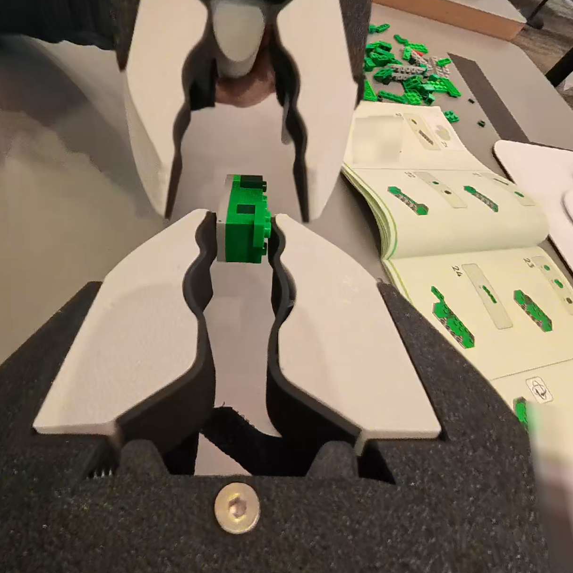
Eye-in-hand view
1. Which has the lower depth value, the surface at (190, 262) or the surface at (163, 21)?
The surface at (190, 262).
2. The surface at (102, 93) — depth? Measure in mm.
About 273 mm.
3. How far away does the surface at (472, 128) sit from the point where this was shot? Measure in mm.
About 452 mm.
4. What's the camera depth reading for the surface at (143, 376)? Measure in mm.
About 70 mm.
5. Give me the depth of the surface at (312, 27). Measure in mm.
About 140 mm.
